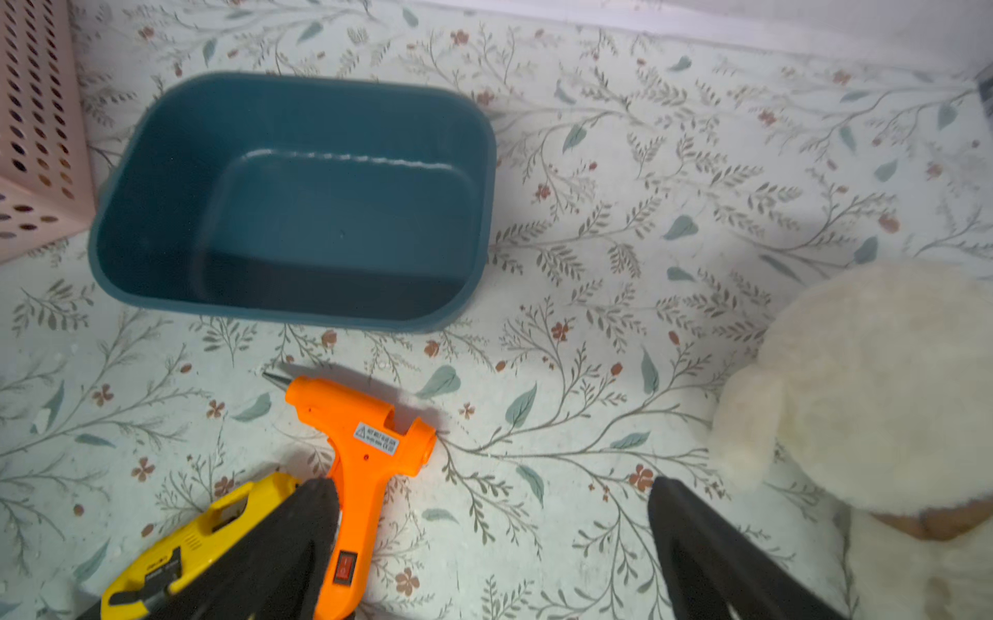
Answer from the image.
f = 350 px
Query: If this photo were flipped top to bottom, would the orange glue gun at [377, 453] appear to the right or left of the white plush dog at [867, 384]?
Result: left
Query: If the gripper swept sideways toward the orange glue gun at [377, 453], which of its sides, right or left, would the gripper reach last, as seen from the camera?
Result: left
